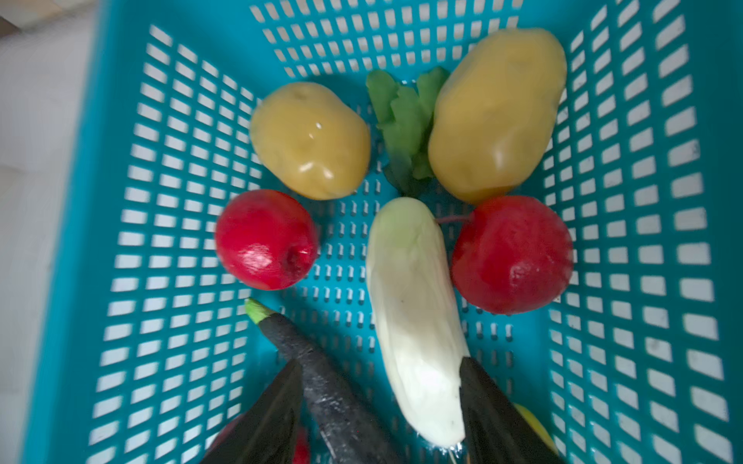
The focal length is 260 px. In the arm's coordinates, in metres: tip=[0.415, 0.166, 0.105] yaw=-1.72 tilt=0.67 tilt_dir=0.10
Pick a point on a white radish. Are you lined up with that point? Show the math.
White radish: pixel (414, 321)
Spot straight below the gripper: (394, 343)
Gap right in the picture: about 0.012 m
Gap up in the picture: about 0.011 m
Picture right, in the arm's axes = (cos(yaw), sin(yaw)) = (cos(-1.72), sin(-1.72)) = (-0.149, -0.989)
Picture up, in the arm's axes = (-sin(yaw), cos(yaw)) = (0.989, -0.149)
Move = gap right * picture right + gap up * picture up = 0.012 * (-0.149, -0.989) + 0.011 * (0.989, -0.149) = (0.009, -0.014) m
Goal = tip + move = (0.415, 0.166) + (0.009, -0.014) = (0.424, 0.152) m
Length of the move = sqrt(0.009^2 + (-0.014)^2) = 0.017 m
Lined up (within 0.02 m)? 0.017 < 0.02, so yes
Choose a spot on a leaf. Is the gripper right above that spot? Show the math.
Leaf: pixel (405, 125)
Spot straight below the gripper: (394, 343)
Gap right in the picture: about 0.008 m
Gap up in the picture: about 0.124 m
Picture right, in the arm's axes = (cos(yaw), sin(yaw)) = (cos(-1.72), sin(-1.72)) = (-0.149, -0.989)
Picture up, in the arm's axes = (-sin(yaw), cos(yaw)) = (0.989, -0.149)
Move = gap right * picture right + gap up * picture up = 0.008 * (-0.149, -0.989) + 0.124 * (0.989, -0.149) = (0.121, -0.026) m
Goal = tip + move = (0.415, 0.166) + (0.121, -0.026) = (0.536, 0.140) m
Length of the move = sqrt(0.121^2 + (-0.026)^2) = 0.124 m
Lined up (within 0.02 m)? 0.124 >= 0.02, so no
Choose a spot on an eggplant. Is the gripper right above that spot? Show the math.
Eggplant: pixel (321, 373)
Spot straight below the gripper: (394, 343)
Gap right in the picture: about -0.049 m
Gap up in the picture: about -0.024 m
Picture right, in the arm's axes = (cos(yaw), sin(yaw)) = (cos(-1.72), sin(-1.72)) = (-0.149, -0.989)
Picture up, in the arm's axes = (-sin(yaw), cos(yaw)) = (0.989, -0.149)
Move = gap right * picture right + gap up * picture up = -0.049 * (-0.149, -0.989) + (-0.024) * (0.989, -0.149) = (-0.016, 0.052) m
Goal = tip + move = (0.415, 0.166) + (-0.016, 0.052) = (0.399, 0.218) m
Length of the move = sqrt((-0.016)^2 + 0.052^2) = 0.054 m
Lined up (within 0.02 m)? 0.054 >= 0.02, so no
